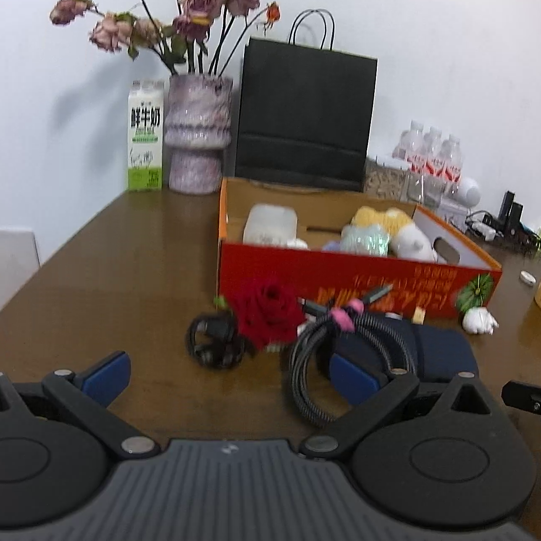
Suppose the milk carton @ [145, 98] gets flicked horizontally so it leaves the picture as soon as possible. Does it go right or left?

left

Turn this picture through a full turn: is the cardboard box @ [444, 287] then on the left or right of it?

right

